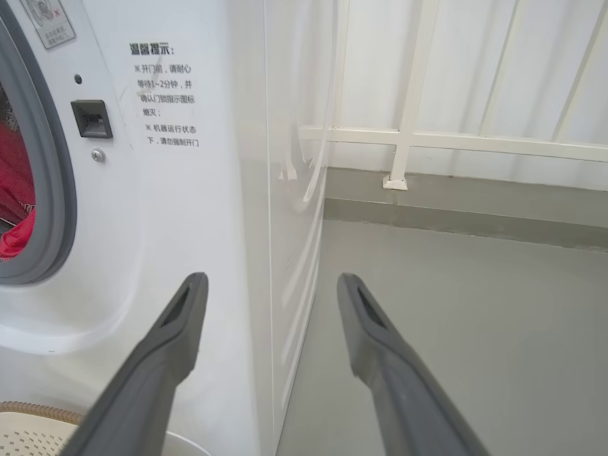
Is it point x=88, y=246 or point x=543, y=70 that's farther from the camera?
point x=543, y=70
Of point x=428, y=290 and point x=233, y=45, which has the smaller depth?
point x=233, y=45
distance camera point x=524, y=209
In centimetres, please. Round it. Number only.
103
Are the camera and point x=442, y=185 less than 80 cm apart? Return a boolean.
False
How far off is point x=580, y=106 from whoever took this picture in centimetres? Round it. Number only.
101
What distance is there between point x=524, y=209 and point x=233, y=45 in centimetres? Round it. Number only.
111
